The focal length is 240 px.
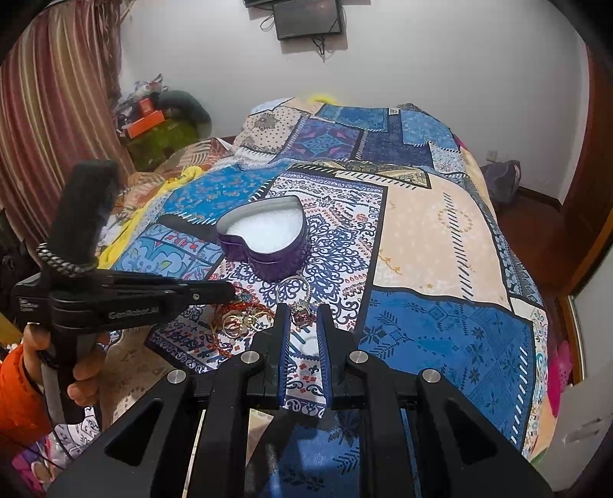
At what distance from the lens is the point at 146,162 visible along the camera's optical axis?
147.0 cm

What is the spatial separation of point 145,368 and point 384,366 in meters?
0.19

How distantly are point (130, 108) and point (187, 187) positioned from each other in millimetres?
1731

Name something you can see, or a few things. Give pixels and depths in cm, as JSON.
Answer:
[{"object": "purple stone", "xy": [302, 312], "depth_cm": 19.3}, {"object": "patchwork bedspread", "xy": [440, 237], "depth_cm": 25.8}, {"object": "orange box", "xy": [149, 118], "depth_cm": 118.5}]

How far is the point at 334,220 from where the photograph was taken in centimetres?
29.4

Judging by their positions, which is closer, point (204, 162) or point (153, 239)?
point (153, 239)

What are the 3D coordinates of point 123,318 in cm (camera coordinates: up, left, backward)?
(-3.4, 9.2, -9.5)

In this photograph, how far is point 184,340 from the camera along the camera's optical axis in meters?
0.18

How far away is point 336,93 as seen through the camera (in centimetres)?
124.9

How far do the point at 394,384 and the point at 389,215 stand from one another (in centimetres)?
26.2

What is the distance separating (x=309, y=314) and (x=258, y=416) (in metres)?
0.09

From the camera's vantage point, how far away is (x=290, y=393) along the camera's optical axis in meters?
0.13

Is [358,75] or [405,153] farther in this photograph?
[358,75]

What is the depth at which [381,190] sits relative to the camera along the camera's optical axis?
33.1 centimetres

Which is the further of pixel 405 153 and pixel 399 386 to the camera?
pixel 405 153

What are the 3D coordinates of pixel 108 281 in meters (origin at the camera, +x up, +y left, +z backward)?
(-0.022, 0.147, -0.139)

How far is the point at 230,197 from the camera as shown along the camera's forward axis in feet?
1.24

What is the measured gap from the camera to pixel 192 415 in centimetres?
5.9
